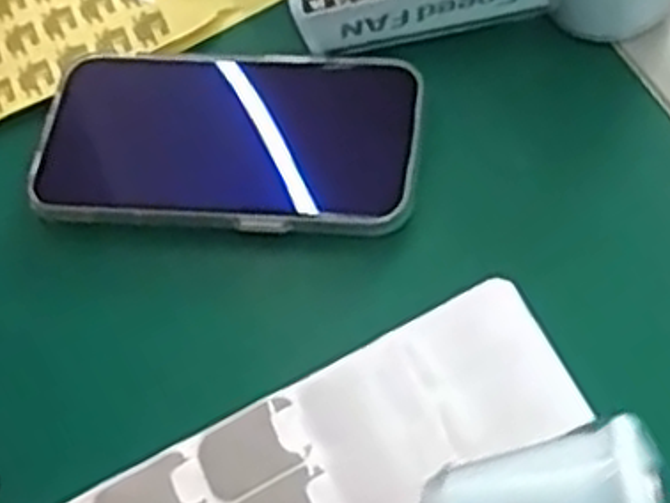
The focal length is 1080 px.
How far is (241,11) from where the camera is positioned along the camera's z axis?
1.546ft

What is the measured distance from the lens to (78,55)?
1.538 ft

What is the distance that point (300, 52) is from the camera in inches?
17.30

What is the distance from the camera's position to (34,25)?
0.478 meters

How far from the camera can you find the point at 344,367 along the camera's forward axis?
1.228ft

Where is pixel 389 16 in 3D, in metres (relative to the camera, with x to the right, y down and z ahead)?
(0.021, -0.094, 0.427)

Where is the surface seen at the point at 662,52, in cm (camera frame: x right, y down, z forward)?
(13.4, -8.2, 42.6)

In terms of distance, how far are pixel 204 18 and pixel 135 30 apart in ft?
0.095

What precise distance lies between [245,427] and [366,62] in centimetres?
15.5

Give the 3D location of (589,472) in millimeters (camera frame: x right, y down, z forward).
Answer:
(64, 55, 268)

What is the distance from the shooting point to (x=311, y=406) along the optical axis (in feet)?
1.216

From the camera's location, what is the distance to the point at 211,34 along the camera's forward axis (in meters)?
0.470

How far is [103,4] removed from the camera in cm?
47.4

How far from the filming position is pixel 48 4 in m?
0.480
